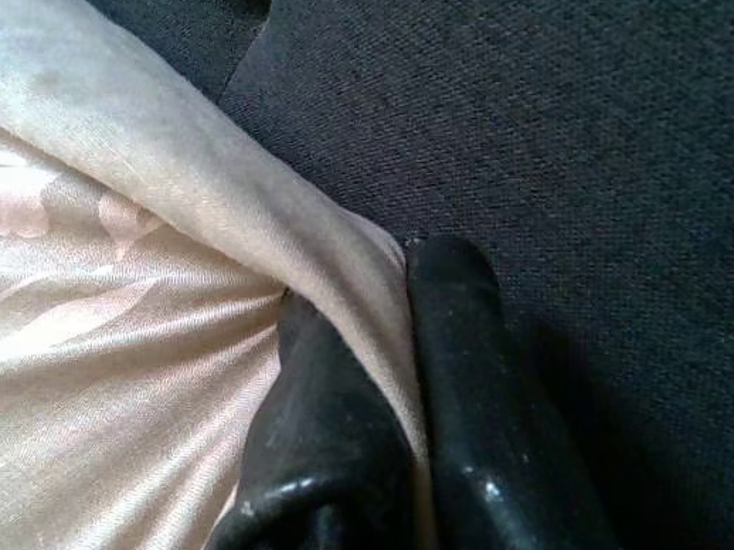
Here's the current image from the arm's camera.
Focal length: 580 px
Input: Which is the more faraway one, point (478, 365) or point (593, 2)? Tell me briefly.
Output: Point (593, 2), I'd say.
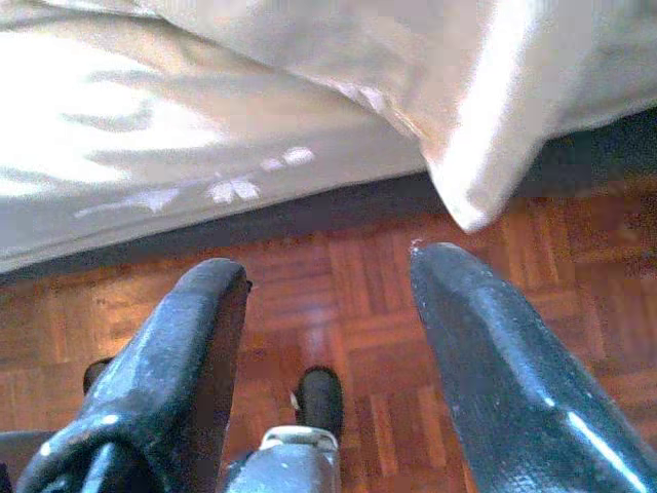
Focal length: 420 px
Input: Which is the more faraway one, point (46, 80) or point (63, 387)? Tell me briefly.
Output: Point (63, 387), I'd say.
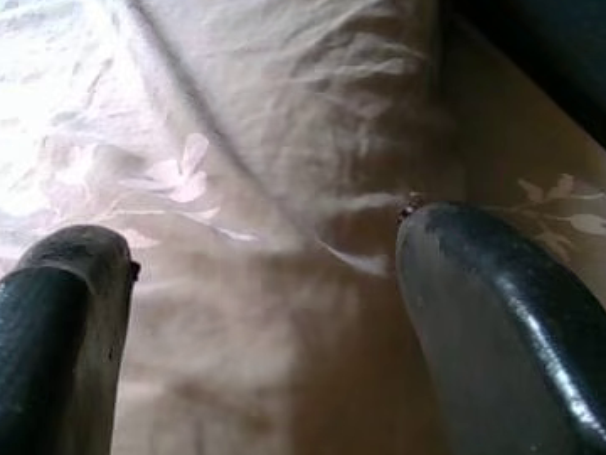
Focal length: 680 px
Input: Which is the more faraway one, point (216, 61) or point (44, 321)? Tell me briefly.
Output: Point (216, 61), I'd say.
